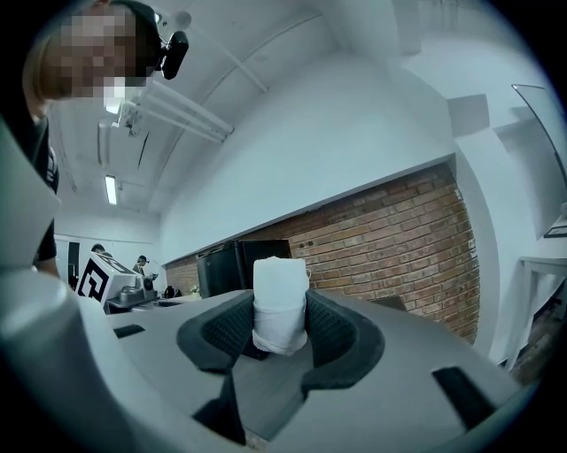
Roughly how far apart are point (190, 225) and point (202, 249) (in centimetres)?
53.3

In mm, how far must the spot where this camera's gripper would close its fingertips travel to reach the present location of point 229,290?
474

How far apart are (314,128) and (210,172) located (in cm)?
143.6

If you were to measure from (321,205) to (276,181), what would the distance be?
1.265 ft

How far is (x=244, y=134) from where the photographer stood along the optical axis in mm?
1329

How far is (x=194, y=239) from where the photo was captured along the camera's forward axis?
5.570ft

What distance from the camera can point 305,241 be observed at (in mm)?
961

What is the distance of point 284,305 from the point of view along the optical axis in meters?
0.093

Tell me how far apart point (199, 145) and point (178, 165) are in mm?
679

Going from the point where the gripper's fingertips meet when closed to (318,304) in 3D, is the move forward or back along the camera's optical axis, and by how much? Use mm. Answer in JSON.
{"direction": "back", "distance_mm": 22}

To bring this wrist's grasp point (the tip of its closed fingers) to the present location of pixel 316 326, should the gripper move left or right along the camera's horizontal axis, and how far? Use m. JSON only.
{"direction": "right", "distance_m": 0.033}

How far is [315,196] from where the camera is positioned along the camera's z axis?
814mm

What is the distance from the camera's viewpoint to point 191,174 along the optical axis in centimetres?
205.5

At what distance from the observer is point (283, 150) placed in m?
0.997

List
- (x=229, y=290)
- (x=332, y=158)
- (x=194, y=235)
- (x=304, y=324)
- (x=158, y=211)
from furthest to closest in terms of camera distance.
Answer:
1. (x=158, y=211)
2. (x=194, y=235)
3. (x=332, y=158)
4. (x=229, y=290)
5. (x=304, y=324)

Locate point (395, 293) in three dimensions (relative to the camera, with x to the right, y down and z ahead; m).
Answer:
(0.669, 0.407, 0.591)

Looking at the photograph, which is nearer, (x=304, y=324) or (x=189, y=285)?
(x=304, y=324)

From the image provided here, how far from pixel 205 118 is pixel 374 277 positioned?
231.7 centimetres

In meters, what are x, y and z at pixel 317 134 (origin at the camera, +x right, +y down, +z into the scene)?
(0.263, -0.648, 0.849)

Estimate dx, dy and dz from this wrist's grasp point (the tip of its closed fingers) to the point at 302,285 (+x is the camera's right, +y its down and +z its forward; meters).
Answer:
(0.024, -0.004, -0.005)

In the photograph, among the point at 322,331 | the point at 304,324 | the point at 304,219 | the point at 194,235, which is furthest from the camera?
the point at 194,235

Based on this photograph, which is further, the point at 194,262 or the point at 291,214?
the point at 194,262

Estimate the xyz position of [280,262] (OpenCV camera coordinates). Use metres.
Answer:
(-0.001, 0.029, 0.100)

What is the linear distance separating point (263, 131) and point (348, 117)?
2.606ft

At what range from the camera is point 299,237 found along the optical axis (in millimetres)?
993

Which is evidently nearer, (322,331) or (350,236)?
(322,331)

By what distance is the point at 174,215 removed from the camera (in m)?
2.415
